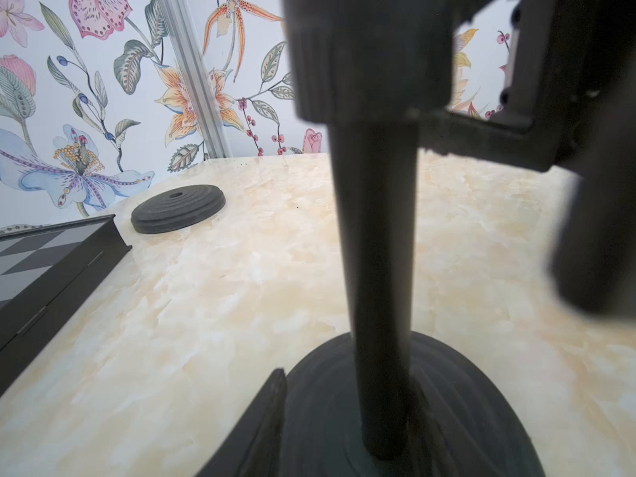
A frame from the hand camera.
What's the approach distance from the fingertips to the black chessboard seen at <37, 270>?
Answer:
The remaining forward travel before the fingers are even with the black chessboard seen at <37, 270> is 4.1 inches.
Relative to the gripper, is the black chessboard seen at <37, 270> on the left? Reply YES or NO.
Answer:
YES.
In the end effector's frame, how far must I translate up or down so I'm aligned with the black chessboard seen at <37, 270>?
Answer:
In the gripper's frame, the vertical correction needed to align with the black chessboard seen at <37, 270> is 1.0 inches down.
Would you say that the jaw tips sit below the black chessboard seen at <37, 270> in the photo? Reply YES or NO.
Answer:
YES.
